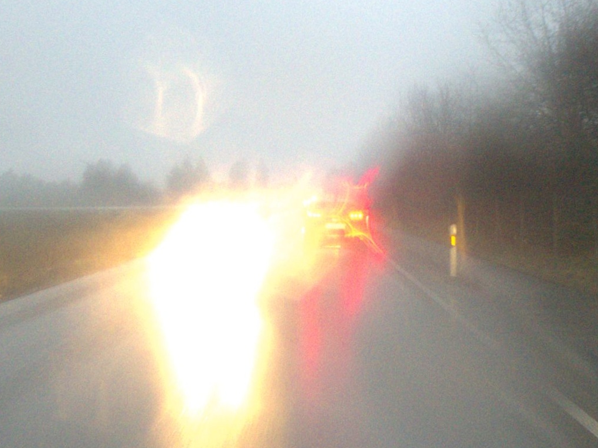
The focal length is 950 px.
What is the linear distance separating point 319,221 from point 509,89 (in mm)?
12432

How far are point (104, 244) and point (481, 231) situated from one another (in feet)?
40.8

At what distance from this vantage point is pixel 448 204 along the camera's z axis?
20211 millimetres

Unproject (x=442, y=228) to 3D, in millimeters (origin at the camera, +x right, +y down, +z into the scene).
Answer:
(3078, 82, 20097)

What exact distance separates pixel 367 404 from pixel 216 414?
1263mm

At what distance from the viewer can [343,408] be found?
697cm

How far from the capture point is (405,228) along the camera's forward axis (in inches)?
949

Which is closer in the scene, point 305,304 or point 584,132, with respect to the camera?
point 305,304

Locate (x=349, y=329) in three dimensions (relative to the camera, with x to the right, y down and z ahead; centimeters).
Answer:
(130, 260, 2434)

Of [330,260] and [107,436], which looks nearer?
[107,436]

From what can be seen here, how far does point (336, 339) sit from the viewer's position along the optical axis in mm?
24359

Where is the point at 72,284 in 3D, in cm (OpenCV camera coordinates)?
(-445, 114, 1888)

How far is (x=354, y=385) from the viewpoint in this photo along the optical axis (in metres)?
8.04

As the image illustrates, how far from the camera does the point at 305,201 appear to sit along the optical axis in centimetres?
2456

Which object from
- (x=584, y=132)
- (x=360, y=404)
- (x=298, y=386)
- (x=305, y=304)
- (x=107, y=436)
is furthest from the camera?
(x=584, y=132)

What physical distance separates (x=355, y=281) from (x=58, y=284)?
8.33 metres

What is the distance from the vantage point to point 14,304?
15.4m

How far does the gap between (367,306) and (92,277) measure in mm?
7366

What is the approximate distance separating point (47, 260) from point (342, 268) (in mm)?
7698

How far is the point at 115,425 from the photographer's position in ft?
21.3

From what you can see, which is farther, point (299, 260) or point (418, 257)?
point (299, 260)

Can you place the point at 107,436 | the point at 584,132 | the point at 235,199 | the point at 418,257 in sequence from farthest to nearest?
the point at 235,199, the point at 584,132, the point at 418,257, the point at 107,436

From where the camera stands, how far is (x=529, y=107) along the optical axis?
3104cm
